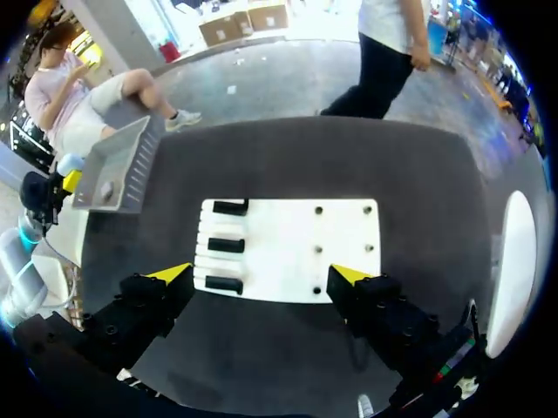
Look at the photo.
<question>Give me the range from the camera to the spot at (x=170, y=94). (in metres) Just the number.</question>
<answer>1.792</answer>
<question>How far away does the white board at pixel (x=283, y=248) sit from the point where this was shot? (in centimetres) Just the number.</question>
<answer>26.7</answer>
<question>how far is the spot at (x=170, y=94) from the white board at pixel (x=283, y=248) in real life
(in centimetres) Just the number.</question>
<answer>244.7</answer>
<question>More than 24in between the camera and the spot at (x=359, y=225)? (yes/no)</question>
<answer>no</answer>
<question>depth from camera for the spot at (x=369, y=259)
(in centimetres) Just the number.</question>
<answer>23.3</answer>
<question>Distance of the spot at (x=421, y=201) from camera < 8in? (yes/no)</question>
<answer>no</answer>
